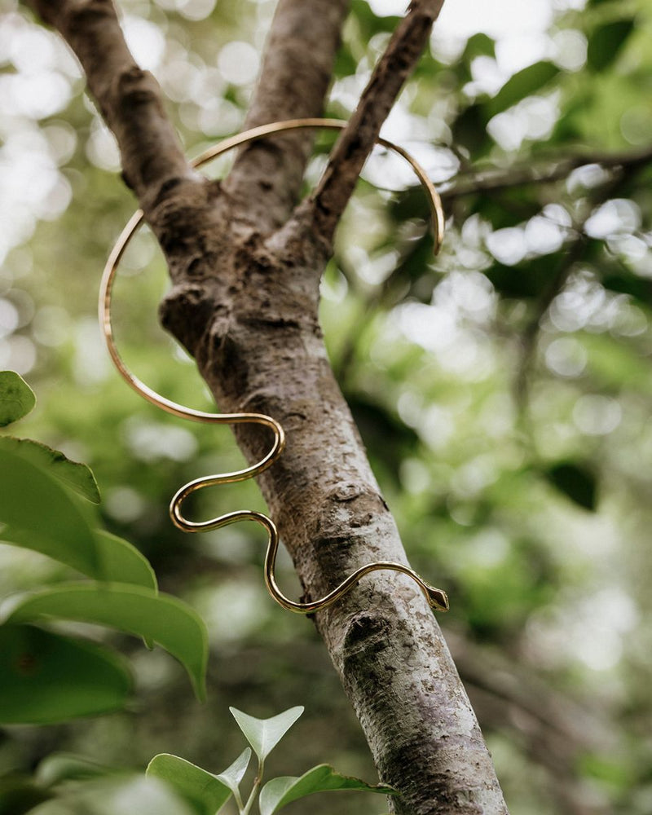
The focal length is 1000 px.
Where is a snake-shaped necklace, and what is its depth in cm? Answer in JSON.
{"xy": [262, 420], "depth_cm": 35.8}
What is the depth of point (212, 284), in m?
0.396
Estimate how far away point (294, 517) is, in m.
0.350
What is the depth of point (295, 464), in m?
0.356
